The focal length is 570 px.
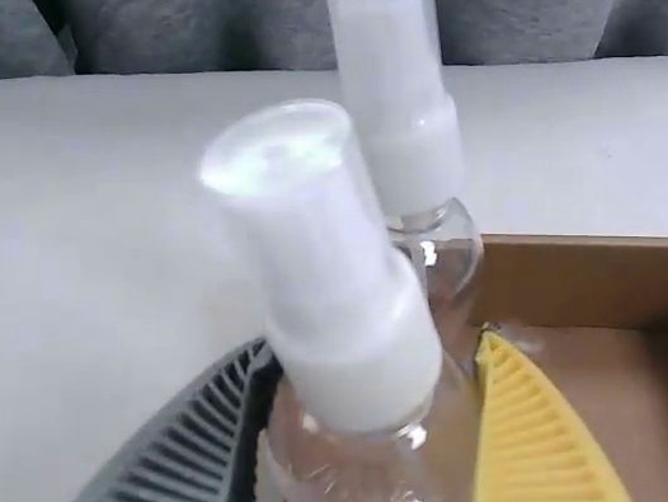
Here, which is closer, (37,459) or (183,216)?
(37,459)

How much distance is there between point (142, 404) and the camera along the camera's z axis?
208mm

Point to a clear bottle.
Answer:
(352, 450)

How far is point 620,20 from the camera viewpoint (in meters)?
0.325

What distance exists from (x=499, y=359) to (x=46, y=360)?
0.176m

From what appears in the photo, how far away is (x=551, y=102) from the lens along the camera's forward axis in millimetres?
328

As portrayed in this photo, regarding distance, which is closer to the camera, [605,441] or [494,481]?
[494,481]

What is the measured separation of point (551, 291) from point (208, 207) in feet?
0.516

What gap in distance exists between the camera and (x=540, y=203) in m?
0.276

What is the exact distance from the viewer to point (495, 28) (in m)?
0.311

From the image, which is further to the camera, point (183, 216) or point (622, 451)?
point (183, 216)

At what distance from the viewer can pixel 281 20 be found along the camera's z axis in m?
0.306

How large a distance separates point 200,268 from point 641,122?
0.251 m

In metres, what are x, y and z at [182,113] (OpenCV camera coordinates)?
(-0.083, -0.075, 0.319)

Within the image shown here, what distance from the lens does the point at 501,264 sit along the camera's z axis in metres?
0.198

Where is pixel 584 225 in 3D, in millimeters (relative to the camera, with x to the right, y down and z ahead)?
(117, -12, 267)

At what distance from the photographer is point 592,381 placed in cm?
21.1

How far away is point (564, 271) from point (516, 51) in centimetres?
17.4
